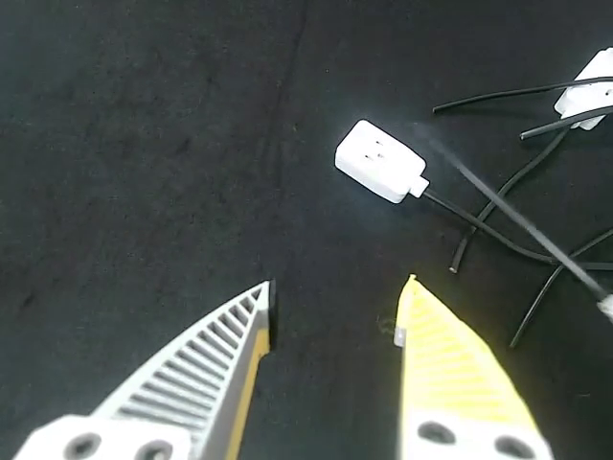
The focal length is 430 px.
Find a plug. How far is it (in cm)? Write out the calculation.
Position in the image: (371, 157)
Endpoints: (345, 139), (423, 191)
Apparent span = √((423 − 345)² + (191 − 139)²) = 94 px
True span ≈ 5.5 cm
Depth = focal length × true span ÷ apparent span = 430 × 5.5 ÷ 94 = 25.2 cm
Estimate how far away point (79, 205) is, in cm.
27.0
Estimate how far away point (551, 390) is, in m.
0.232
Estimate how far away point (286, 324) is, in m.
0.244
